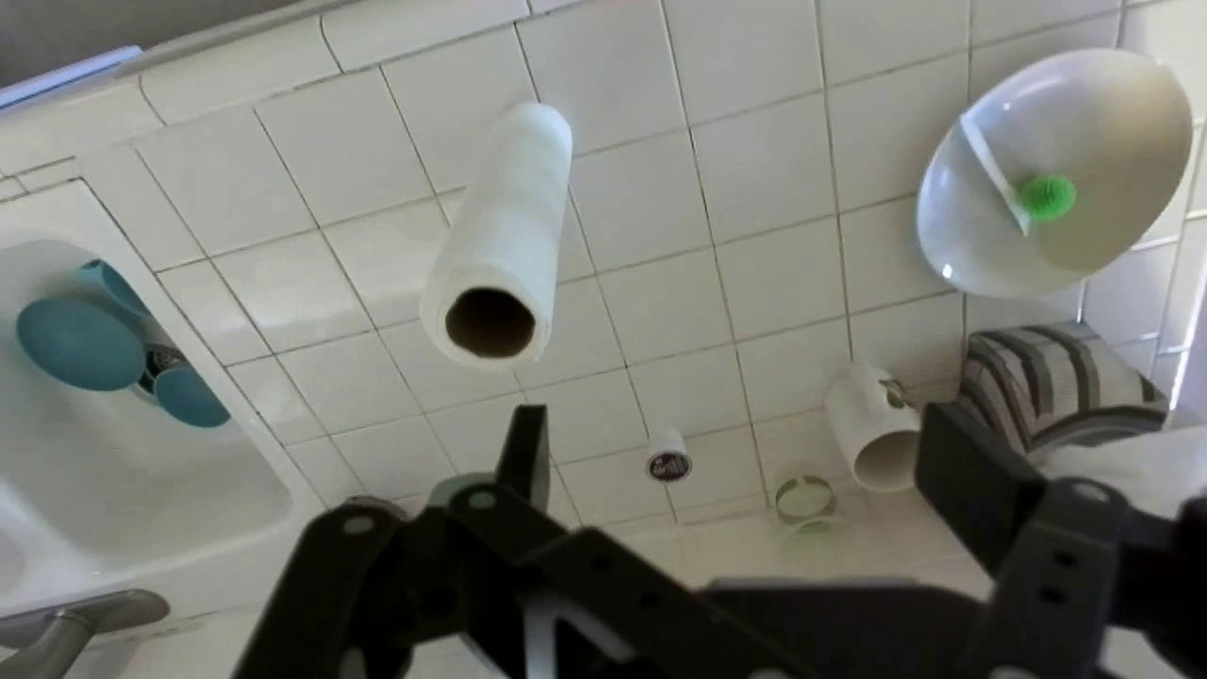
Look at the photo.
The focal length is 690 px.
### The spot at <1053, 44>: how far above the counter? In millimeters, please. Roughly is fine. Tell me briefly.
Relative to the counter, the height of the spot at <1053, 44> is 0 millimetres.

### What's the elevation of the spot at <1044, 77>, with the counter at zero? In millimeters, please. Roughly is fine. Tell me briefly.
The spot at <1044, 77> is 19 millimetres above the counter.

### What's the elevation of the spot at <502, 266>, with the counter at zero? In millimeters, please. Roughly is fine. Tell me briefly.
Measured up from the counter, the spot at <502, 266> is at 263 millimetres.

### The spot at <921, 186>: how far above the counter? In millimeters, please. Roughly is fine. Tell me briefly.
The spot at <921, 186> is 23 millimetres above the counter.

